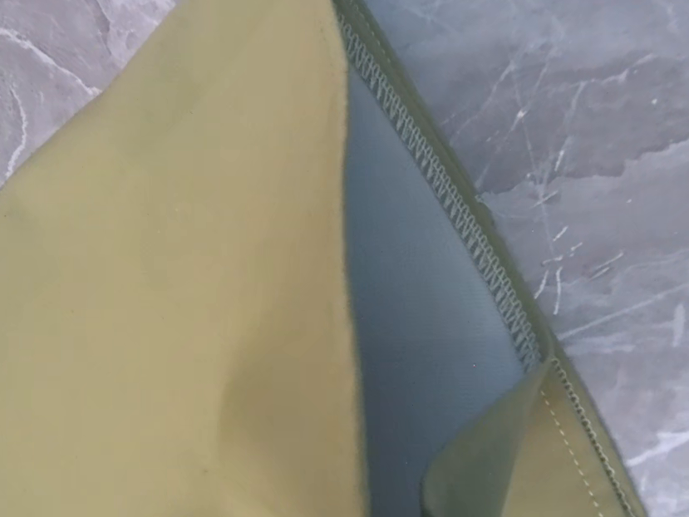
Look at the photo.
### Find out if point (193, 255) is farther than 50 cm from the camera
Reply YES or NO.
NO

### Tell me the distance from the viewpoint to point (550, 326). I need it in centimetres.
16.1 cm

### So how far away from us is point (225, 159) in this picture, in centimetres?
19.7 cm

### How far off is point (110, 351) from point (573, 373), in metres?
0.158 m

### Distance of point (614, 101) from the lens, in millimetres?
160 mm

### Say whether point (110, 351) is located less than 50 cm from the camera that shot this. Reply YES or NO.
YES

